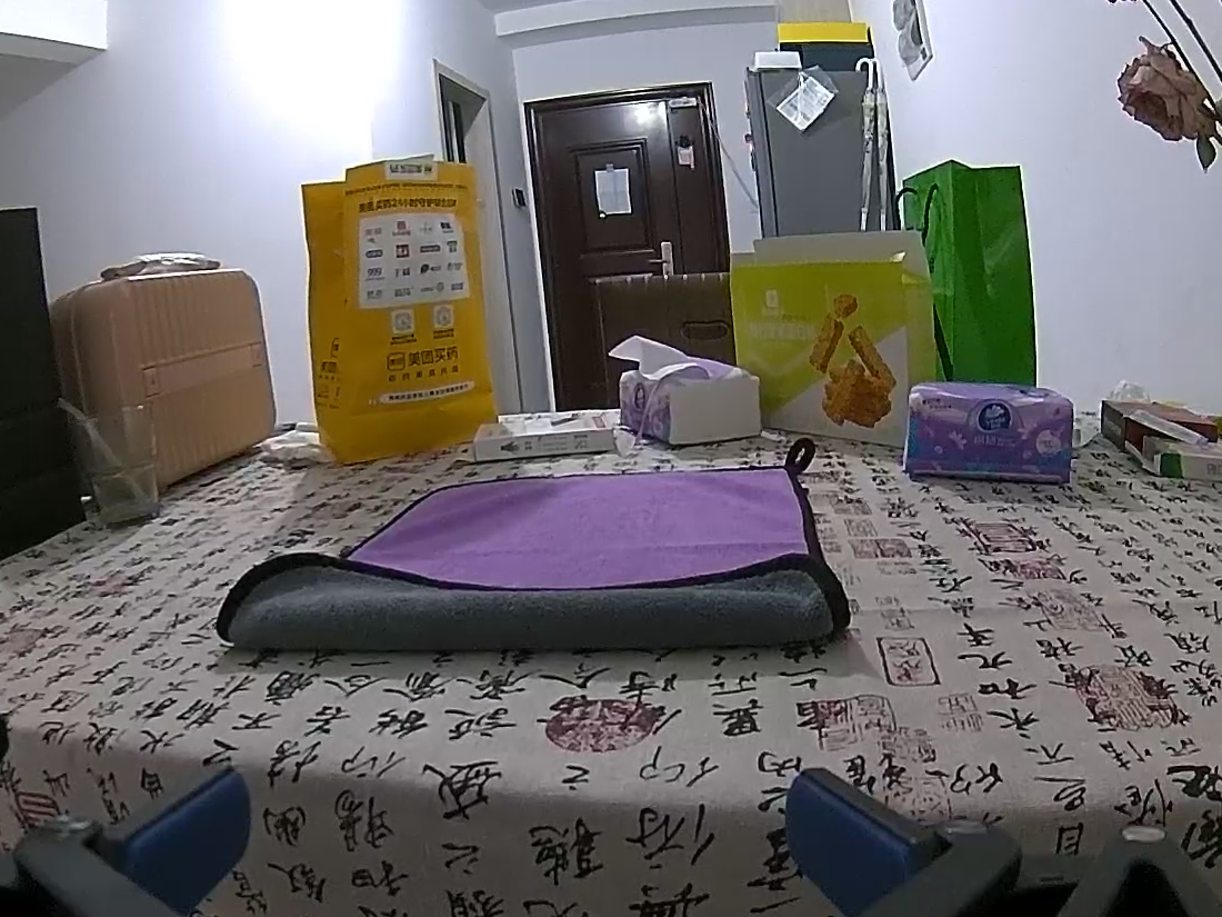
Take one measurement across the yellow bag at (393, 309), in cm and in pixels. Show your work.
True size: about 18.5 cm
Opposite edges: (310, 318), (482, 301)
Apparent size = sqrt((482 - 310)^2 + (318 - 301)^2) = 173 px
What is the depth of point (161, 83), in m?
2.926
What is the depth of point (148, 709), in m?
0.345
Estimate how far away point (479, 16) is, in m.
3.972
